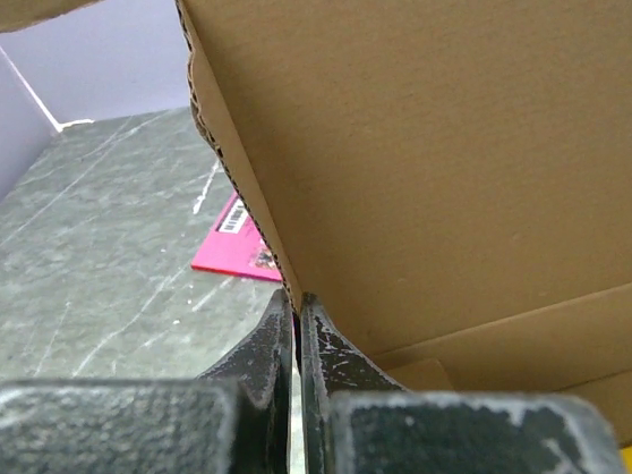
sensor-to-pixel (511,153) distance: 158 millimeters
camera-to-pixel (24,56) distance: 596 millimeters
pixel (19,330) depth from viewpoint: 369 millimeters
